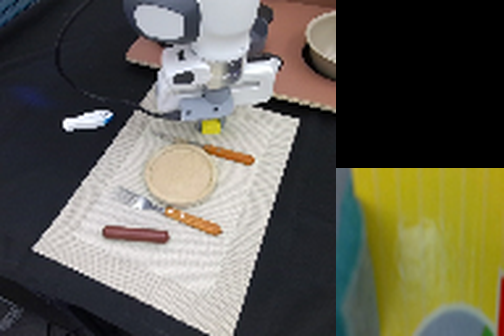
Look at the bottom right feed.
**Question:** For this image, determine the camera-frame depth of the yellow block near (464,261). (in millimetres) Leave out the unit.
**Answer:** 53

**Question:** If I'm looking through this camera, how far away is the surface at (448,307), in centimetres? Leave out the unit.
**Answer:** 5.5

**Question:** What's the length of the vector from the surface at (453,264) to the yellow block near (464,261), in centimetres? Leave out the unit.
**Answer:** 0.2

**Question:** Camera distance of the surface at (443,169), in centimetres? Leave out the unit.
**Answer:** 4.8

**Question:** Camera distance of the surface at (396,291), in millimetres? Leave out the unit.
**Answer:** 55

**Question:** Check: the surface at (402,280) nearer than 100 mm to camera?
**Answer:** yes

